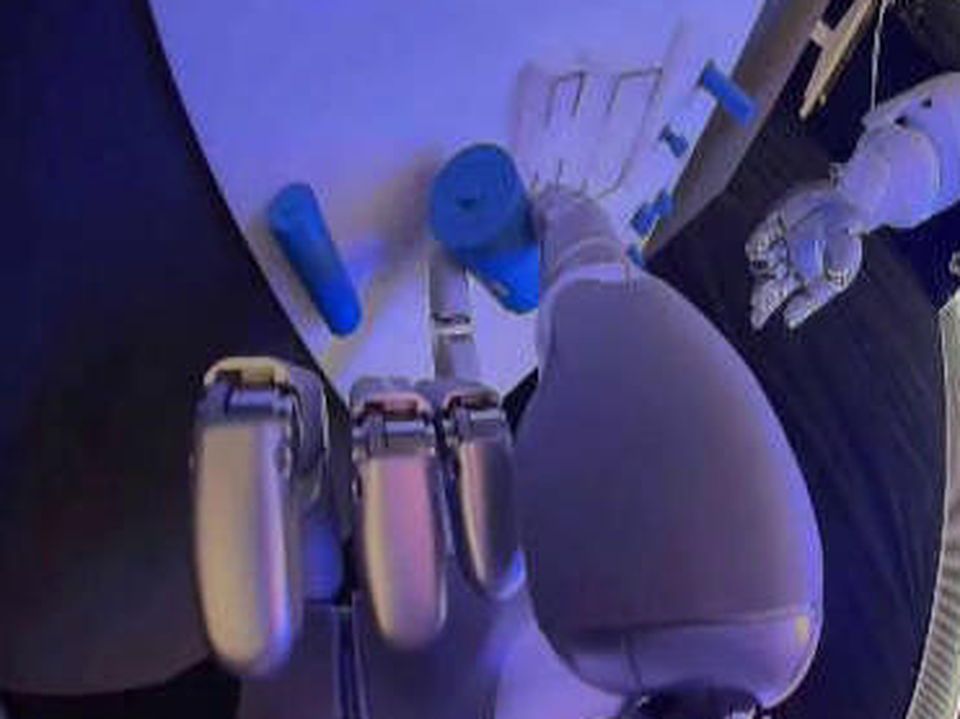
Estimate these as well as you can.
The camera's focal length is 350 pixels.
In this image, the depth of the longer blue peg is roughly 3.3 inches.
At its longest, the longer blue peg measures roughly 1.7 inches.
